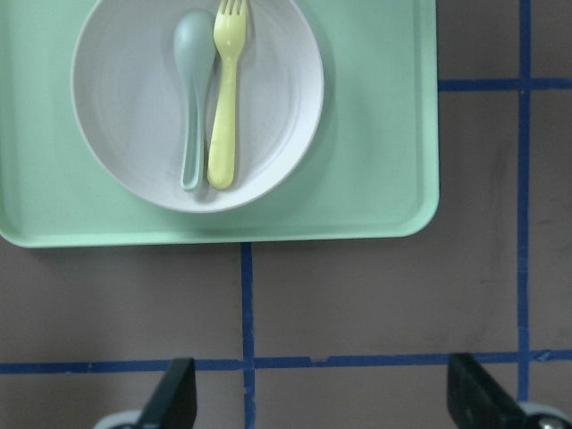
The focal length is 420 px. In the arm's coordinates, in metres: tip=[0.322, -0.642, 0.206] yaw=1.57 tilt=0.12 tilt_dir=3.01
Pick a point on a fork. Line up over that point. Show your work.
Fork: at (231, 15)
Spot straight below the gripper: (300, 285)
Error right in the image ~ -0.052 m
Error up in the image ~ 0.223 m
Image right, in the arm's axes = (cos(yaw), sin(yaw)) = (cos(1.57), sin(1.57)) = (0.001, 1.000)
Image up, in the arm's axes = (-sin(yaw), cos(yaw)) = (-1.000, 0.001)
Move = error right * image right + error up * image up = -0.052 * (0.001, 1.000) + 0.223 * (-1.000, 0.001) = (-0.223, -0.052) m
Goal = tip + move = (0.322, -0.642) + (-0.223, -0.052) = (0.099, -0.694) m
Distance to move = sqrt((-0.223)**2 + (-0.052)**2) = 0.229 m
Lined up before the move (within 0.02 m)? 0.229 >= 0.02, so no
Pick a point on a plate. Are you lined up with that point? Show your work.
Plate: at (128, 97)
Spot straight below the gripper: (300, 285)
Error right in the image ~ -0.142 m
Error up in the image ~ 0.163 m
Image right, in the arm's axes = (cos(yaw), sin(yaw)) = (cos(1.57), sin(1.57)) = (0.001, 1.000)
Image up, in the arm's axes = (-sin(yaw), cos(yaw)) = (-1.000, 0.001)
Move = error right * image right + error up * image up = -0.142 * (0.001, 1.000) + 0.163 * (-1.000, 0.001) = (-0.163, -0.142) m
Goal = tip + move = (0.322, -0.642) + (-0.163, -0.142) = (0.159, -0.784) m
Distance to move = sqrt((-0.163)**2 + (-0.142)**2) = 0.216 m
Lined up (within 0.02 m)? 0.216 >= 0.02, so no
